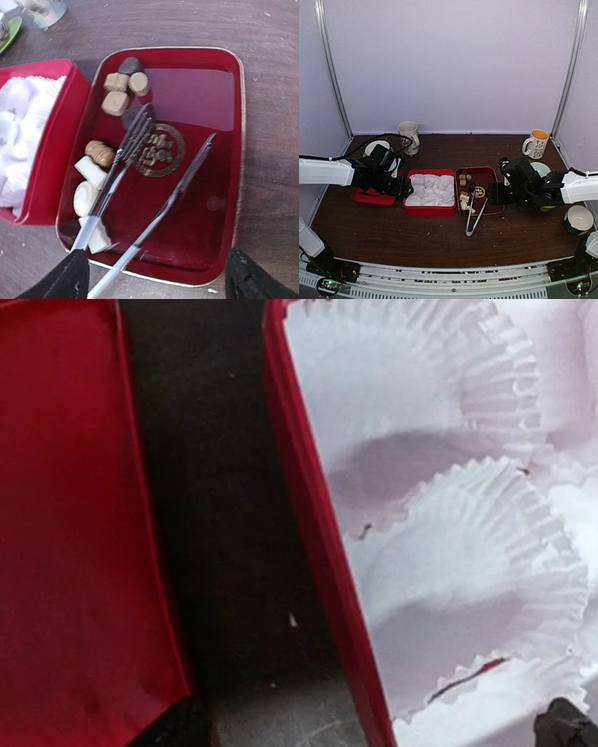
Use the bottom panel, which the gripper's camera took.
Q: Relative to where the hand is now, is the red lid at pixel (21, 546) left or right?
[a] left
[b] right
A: [a]
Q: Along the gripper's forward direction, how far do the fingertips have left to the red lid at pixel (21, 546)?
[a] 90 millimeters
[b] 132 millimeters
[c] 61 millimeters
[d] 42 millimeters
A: [d]
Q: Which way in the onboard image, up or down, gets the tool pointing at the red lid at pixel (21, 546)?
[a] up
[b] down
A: [a]
